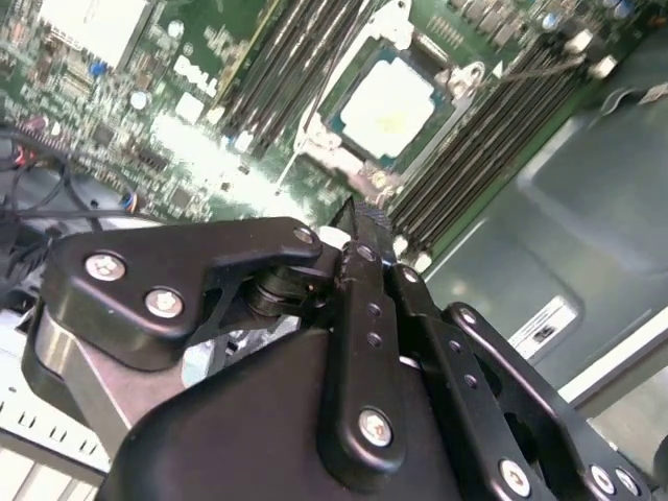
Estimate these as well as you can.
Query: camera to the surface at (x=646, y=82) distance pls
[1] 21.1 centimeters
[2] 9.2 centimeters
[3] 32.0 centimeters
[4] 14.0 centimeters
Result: [1]
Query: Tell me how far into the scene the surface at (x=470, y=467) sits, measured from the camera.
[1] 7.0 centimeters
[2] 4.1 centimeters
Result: [1]
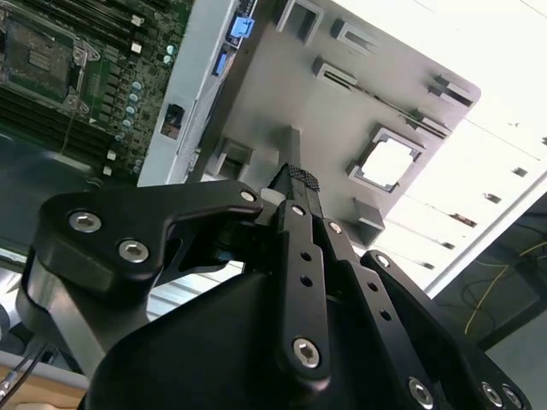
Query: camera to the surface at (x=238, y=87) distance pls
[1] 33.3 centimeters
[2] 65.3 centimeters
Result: [1]
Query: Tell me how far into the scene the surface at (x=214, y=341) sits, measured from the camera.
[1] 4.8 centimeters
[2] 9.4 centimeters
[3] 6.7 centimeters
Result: [3]
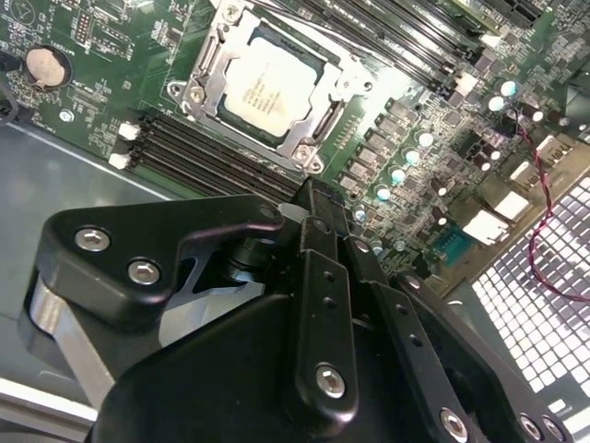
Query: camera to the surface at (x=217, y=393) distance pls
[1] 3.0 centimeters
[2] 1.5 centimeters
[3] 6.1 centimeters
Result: [3]
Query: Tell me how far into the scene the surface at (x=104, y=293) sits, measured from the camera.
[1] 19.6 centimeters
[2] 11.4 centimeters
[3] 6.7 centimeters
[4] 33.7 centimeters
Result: [3]
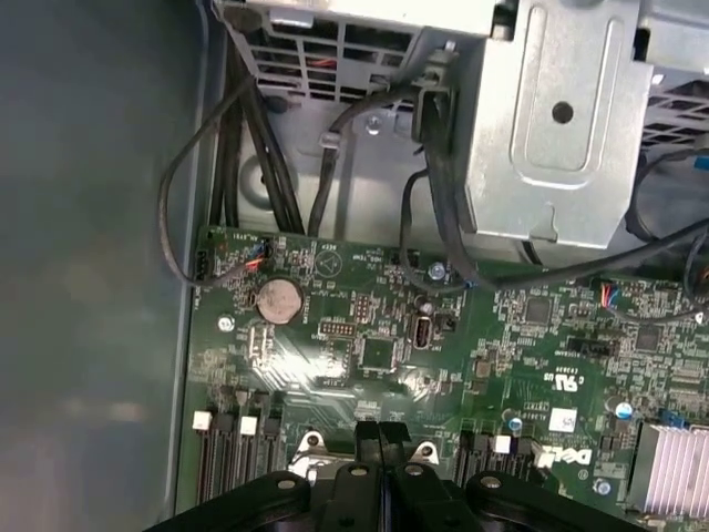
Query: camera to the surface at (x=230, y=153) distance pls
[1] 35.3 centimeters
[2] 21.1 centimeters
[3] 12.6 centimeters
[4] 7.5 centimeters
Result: [2]
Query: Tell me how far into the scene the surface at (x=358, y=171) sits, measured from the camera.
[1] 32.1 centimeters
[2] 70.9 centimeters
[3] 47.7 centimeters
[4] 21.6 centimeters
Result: [4]
